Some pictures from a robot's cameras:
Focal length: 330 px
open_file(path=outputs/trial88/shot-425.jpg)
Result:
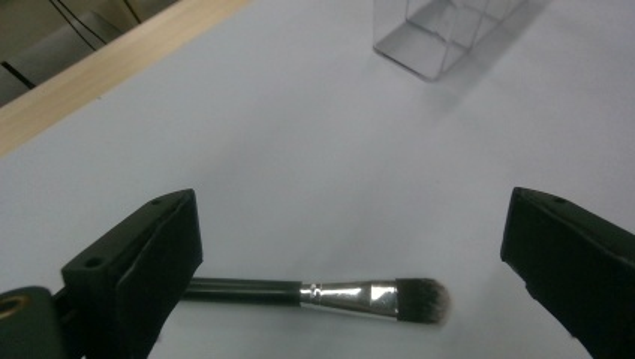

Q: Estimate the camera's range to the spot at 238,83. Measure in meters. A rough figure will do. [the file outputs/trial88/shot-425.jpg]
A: ~0.24 metres.
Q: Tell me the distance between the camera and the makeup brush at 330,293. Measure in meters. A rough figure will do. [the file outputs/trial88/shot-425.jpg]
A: ~0.16 metres.
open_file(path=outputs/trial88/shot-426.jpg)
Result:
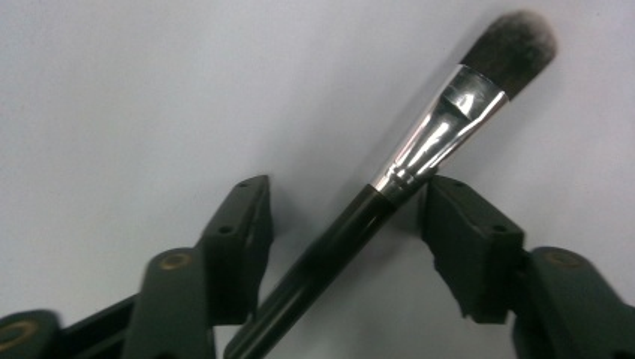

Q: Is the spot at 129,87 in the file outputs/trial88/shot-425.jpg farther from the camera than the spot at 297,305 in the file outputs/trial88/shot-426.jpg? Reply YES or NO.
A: YES.
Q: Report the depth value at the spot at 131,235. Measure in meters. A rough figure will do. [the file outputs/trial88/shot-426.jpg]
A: ~0.11 metres.
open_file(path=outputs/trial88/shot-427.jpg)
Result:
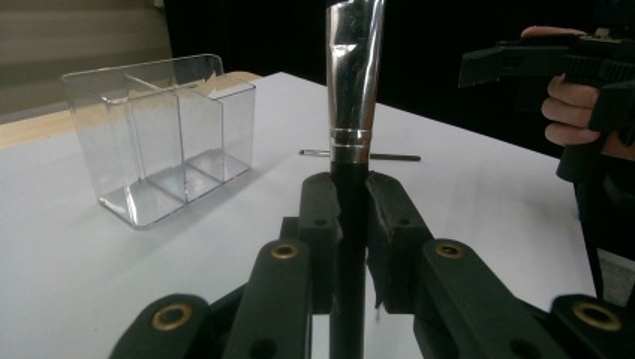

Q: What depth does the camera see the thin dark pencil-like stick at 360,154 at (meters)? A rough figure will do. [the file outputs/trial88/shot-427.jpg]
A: ~0.09 metres.
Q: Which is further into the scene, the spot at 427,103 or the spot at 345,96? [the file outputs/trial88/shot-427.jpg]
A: The spot at 427,103.
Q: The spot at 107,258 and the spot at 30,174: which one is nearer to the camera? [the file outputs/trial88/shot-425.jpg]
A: The spot at 107,258.
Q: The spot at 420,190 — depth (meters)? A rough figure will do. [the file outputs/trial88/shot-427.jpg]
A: ~0.34 metres.
